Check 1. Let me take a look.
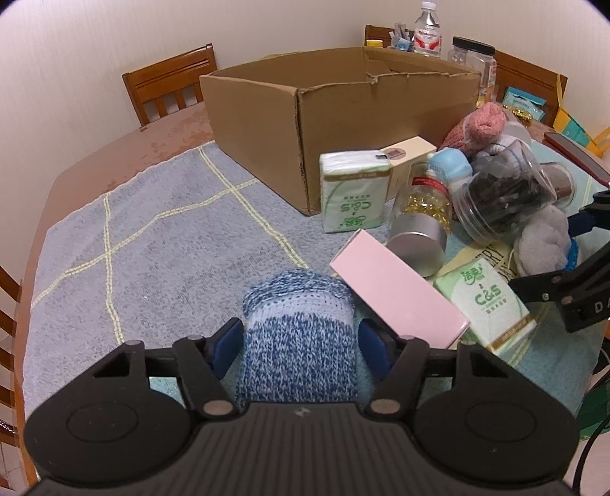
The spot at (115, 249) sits 23.2 centimeters from the camera.
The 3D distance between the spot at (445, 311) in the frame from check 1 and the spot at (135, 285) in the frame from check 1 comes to 21.5 centimeters.
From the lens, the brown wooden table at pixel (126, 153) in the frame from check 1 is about 43.0 centimeters away.
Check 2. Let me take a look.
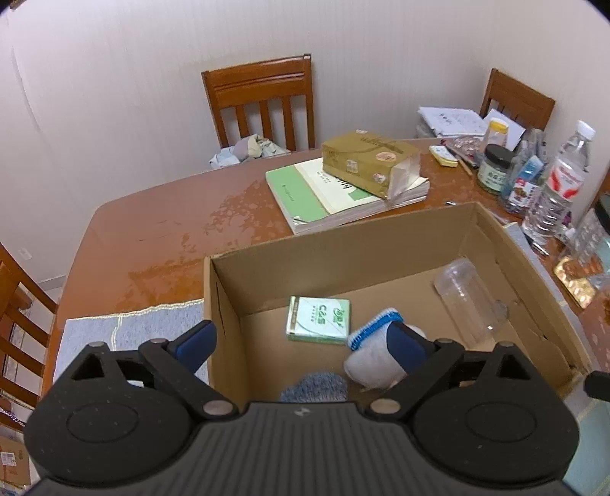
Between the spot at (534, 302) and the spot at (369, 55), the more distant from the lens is the spot at (369, 55).
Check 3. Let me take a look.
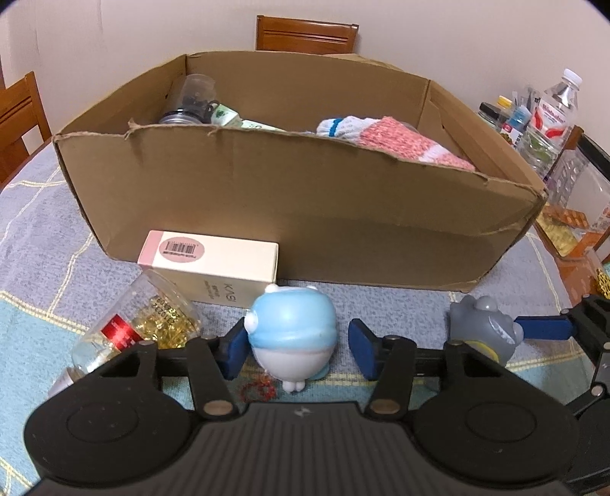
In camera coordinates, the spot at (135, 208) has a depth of 13.7 centimeters.
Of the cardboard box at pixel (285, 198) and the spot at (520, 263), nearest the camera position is the cardboard box at pixel (285, 198).
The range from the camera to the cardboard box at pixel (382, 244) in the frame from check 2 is 27.6 centimeters.
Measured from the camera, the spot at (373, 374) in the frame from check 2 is 23.3 centimeters away.
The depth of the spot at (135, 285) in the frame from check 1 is 19.9 centimeters.
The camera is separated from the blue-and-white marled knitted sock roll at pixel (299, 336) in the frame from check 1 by 11.9 centimeters.
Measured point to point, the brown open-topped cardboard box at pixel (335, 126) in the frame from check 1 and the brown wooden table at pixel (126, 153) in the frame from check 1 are 43.9 centimeters apart.
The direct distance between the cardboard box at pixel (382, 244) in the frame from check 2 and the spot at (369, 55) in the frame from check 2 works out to 98.6 centimeters.
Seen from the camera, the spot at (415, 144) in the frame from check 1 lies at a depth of 23.5 centimeters.
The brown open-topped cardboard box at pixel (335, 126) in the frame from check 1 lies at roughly 18.7 centimeters from the camera.
